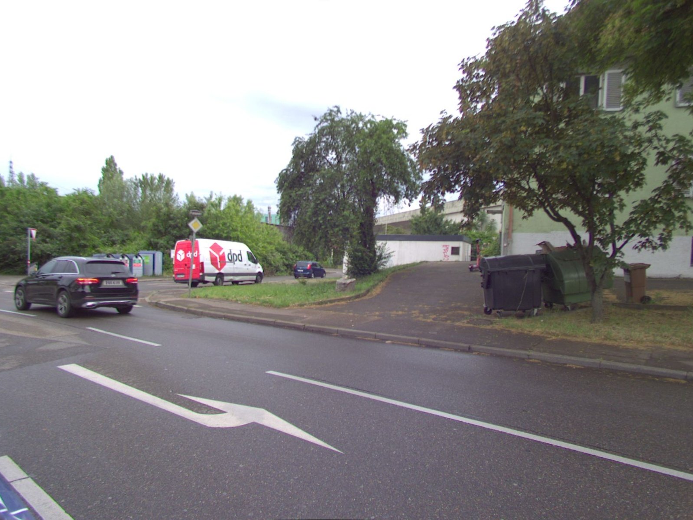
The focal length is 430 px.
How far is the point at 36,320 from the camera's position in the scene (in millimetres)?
10669

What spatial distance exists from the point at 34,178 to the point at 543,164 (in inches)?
1996

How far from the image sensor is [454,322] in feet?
33.4

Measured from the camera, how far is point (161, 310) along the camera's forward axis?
13.6 m

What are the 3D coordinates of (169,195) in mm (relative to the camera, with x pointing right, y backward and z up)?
(-17643, -42211, 6228)

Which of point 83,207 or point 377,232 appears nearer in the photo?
point 377,232

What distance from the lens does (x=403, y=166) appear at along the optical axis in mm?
16568

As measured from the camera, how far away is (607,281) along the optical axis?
9111mm

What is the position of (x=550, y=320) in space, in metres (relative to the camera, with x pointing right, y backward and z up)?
(4.45, -9.67, -1.29)

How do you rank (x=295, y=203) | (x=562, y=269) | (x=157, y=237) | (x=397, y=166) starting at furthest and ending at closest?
(x=157, y=237) → (x=295, y=203) → (x=397, y=166) → (x=562, y=269)

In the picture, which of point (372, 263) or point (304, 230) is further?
point (372, 263)

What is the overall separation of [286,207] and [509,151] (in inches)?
429

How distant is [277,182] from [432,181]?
10.8 meters

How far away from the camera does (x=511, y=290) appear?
10047 millimetres

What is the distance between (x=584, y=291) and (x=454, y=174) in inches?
162

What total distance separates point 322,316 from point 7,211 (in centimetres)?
3940

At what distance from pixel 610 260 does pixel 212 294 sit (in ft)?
44.2

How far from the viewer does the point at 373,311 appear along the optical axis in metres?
11.9

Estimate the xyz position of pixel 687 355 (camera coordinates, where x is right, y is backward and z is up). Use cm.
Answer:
(526, -694, -143)

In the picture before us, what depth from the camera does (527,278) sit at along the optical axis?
32.8ft

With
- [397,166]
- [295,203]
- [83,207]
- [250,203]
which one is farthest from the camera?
[250,203]

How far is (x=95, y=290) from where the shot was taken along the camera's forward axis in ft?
34.3

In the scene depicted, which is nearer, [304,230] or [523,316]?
[523,316]
